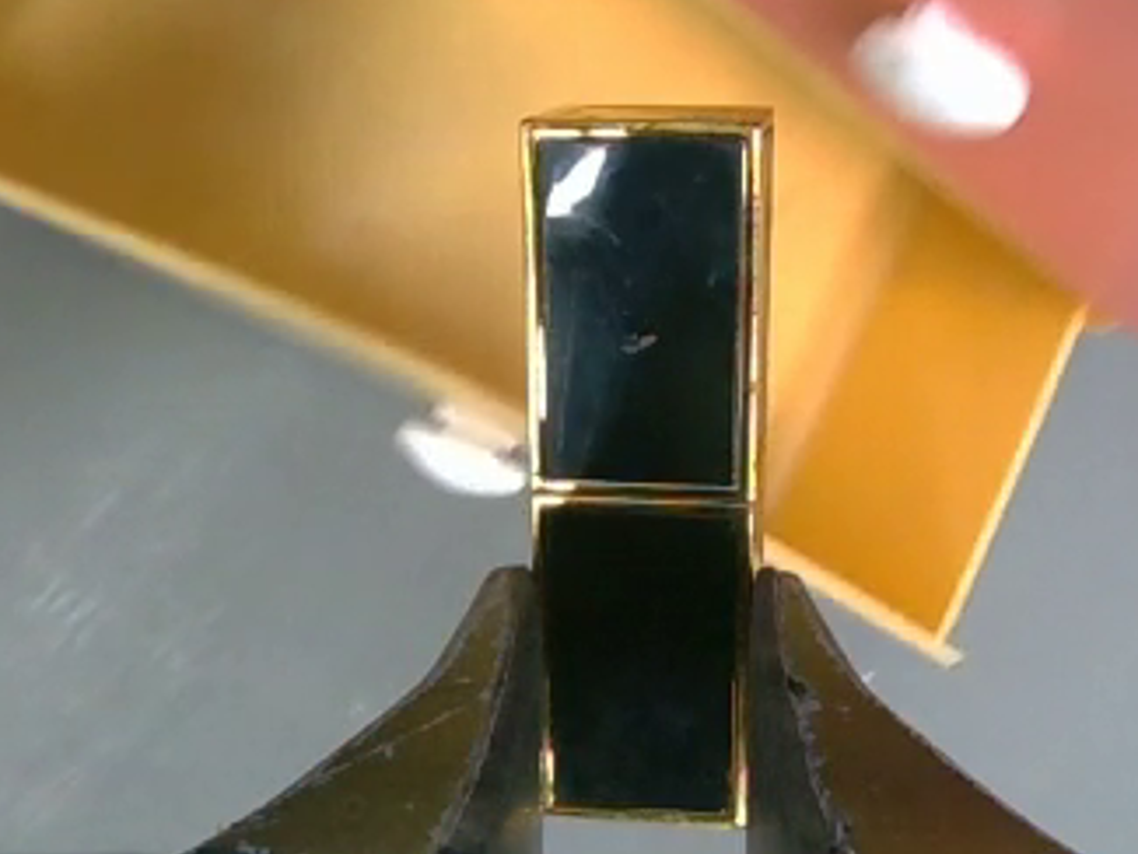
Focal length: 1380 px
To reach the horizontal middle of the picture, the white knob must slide left.
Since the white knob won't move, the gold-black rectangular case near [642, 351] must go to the right in the image to meet it.
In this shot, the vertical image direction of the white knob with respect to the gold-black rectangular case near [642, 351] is up.
